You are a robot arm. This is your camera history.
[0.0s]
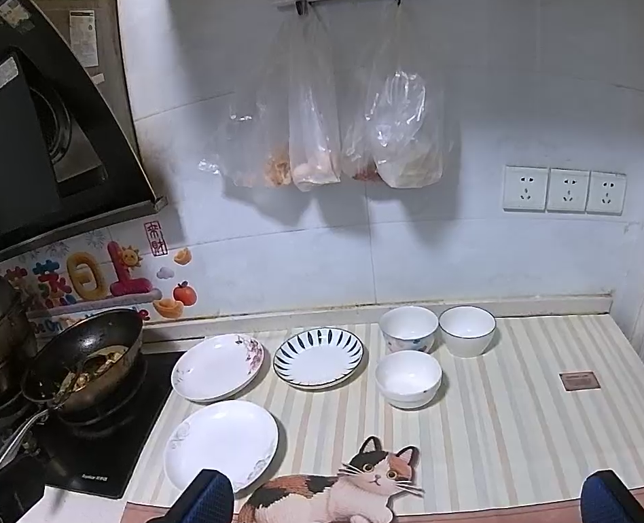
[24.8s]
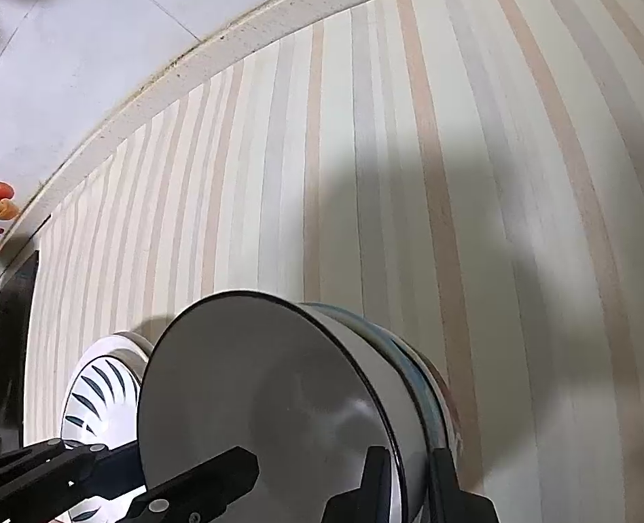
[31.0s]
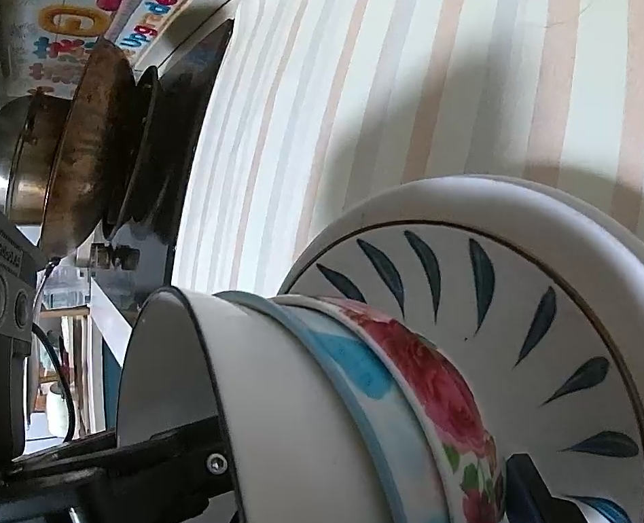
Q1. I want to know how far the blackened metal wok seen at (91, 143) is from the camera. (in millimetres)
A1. It's roughly 383 mm from the lens.

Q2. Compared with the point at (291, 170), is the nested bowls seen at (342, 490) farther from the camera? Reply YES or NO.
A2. NO

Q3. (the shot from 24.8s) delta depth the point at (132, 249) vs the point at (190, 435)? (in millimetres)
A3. The point at (132, 249) is 232 mm farther back.

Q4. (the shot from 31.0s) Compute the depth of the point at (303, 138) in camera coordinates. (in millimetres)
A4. Around 268 mm.

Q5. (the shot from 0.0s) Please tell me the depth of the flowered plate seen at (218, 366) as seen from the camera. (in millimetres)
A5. It's 860 mm away.

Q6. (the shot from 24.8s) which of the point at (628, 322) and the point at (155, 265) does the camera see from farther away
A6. Looks like the point at (155, 265).

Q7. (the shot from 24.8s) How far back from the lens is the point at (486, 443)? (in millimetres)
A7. Estimated at 177 mm.

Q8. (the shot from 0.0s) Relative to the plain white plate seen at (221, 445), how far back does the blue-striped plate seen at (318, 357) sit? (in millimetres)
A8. by 171 mm

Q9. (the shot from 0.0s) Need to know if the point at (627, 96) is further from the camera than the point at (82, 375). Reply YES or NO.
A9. NO

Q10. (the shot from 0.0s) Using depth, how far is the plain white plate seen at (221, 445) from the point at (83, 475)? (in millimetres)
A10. I get 298 mm.

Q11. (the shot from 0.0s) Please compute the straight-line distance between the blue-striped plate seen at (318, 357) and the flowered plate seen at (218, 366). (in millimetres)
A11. roughly 218 mm

